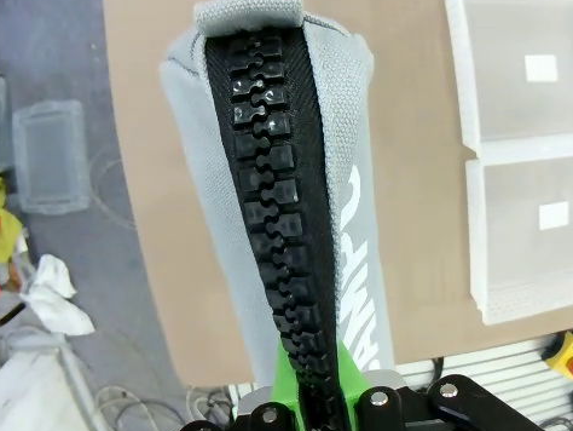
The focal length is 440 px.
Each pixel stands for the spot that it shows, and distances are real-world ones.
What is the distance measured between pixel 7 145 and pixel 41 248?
1.215ft

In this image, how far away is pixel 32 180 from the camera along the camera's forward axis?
126.5cm

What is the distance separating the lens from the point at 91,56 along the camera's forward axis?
1.185 meters

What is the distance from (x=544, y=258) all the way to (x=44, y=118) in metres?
1.371

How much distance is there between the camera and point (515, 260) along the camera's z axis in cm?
59.7

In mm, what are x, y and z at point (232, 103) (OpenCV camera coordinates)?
(-13, -27, 104)

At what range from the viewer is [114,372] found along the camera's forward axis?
1467mm

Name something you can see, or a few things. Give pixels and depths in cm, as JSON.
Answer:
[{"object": "pouch", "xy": [278, 200], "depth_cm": 10.3}]

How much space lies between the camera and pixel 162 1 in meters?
0.472

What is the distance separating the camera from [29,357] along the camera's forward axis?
55.67 inches

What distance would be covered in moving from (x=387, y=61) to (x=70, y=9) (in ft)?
3.590

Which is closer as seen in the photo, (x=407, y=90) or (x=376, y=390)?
(x=376, y=390)

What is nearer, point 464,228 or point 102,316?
point 464,228

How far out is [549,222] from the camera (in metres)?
0.586

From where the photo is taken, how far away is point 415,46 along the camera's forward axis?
51.7 centimetres

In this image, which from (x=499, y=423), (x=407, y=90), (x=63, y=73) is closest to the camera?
(x=499, y=423)

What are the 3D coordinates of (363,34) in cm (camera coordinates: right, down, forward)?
(9.4, -22.5, 50.9)

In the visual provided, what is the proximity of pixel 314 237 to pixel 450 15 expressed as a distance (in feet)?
1.675
